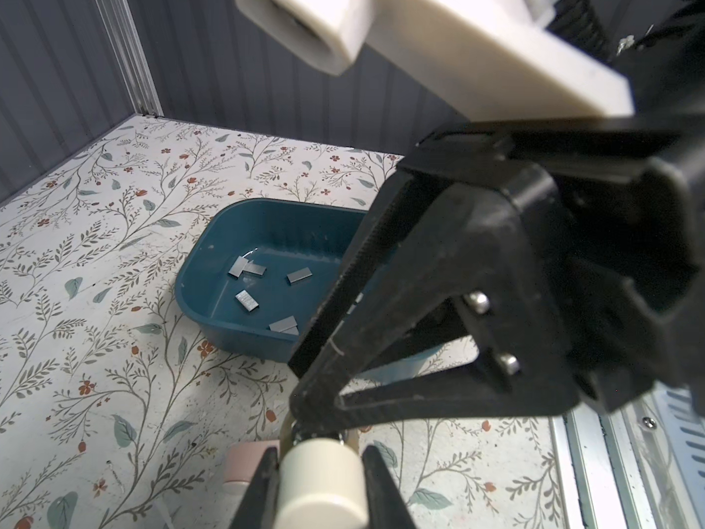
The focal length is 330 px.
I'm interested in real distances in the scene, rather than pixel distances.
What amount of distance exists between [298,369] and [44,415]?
0.289 meters

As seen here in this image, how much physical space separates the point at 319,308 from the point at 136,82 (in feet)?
2.557

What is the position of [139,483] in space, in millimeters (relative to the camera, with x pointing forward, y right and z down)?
(234, -162, 156)

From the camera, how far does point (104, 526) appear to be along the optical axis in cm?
21.4

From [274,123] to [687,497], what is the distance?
0.720 m

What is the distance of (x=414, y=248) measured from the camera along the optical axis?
8.8 cm

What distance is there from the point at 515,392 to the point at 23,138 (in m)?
0.715

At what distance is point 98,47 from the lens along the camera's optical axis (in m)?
0.578

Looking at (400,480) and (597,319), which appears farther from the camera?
(400,480)

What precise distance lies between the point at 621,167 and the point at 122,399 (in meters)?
0.350

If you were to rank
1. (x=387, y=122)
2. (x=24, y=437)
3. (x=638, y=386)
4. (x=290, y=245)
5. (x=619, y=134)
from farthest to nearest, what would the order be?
(x=387, y=122) > (x=290, y=245) > (x=24, y=437) > (x=638, y=386) > (x=619, y=134)

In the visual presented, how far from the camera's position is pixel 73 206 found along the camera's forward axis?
0.440 meters

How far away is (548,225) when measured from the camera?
0.253 ft

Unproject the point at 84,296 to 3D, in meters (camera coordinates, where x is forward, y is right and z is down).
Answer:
(0.341, -0.298, 0.033)

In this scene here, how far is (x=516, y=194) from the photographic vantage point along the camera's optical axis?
7.4 cm

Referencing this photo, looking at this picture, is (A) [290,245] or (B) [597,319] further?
(A) [290,245]

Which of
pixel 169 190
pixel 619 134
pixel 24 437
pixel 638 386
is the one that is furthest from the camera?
pixel 169 190

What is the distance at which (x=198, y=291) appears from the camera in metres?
0.311

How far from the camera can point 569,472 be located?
0.903 feet

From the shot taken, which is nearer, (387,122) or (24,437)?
(24,437)

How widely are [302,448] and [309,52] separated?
0.091 metres

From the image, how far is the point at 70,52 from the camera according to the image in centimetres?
53.0

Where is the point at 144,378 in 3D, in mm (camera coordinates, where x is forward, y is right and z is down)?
(288, -193, 98)
